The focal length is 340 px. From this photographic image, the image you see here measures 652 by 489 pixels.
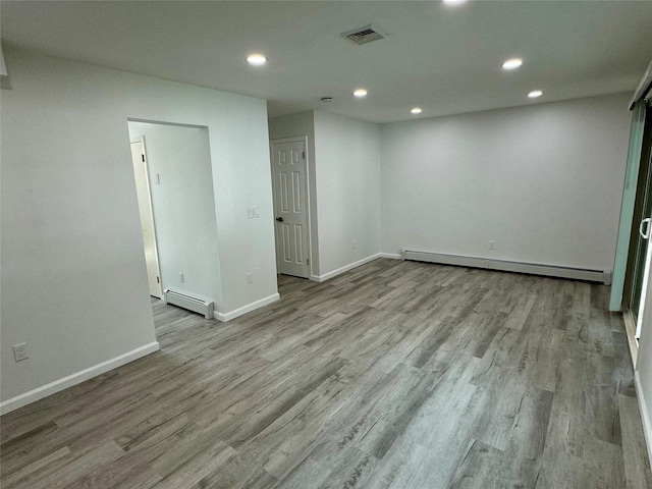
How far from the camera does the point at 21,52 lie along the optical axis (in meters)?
2.28

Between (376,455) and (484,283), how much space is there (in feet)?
11.8

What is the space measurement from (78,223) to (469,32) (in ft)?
10.3

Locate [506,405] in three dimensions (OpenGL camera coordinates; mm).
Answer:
(1208, -1079, -2275)

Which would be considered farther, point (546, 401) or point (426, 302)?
point (426, 302)

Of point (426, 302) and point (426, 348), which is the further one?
point (426, 302)

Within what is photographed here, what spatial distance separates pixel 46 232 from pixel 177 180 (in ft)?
5.31

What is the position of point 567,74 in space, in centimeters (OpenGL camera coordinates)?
(235, 165, -330)

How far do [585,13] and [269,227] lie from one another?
3.36m

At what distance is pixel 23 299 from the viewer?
2.41 metres

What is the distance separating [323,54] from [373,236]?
417 centimetres

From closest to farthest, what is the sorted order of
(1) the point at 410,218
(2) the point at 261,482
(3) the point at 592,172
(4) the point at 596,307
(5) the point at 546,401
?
(2) the point at 261,482 → (5) the point at 546,401 → (4) the point at 596,307 → (3) the point at 592,172 → (1) the point at 410,218

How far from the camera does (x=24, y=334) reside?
7.97ft

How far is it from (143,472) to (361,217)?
15.6ft

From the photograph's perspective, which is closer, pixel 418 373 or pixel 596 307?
pixel 418 373

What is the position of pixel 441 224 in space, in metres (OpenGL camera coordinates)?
(2.01, 0.34, -5.91)

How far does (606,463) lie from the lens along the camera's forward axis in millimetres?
1791

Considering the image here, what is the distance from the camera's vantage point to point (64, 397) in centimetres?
254

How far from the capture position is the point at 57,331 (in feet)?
8.46

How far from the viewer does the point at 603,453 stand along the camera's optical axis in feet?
6.07

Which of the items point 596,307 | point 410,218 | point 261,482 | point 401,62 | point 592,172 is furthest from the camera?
point 410,218

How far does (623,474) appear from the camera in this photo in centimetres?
172

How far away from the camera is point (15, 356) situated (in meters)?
2.39
